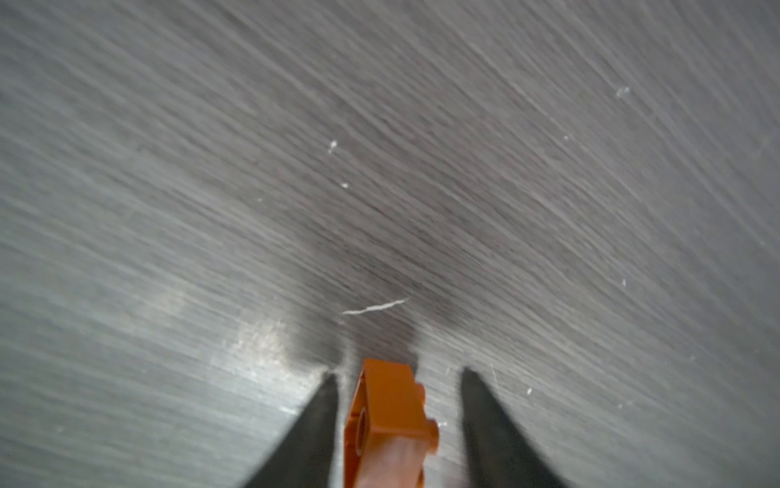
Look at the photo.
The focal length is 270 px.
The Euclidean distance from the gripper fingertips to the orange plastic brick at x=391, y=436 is 20mm.
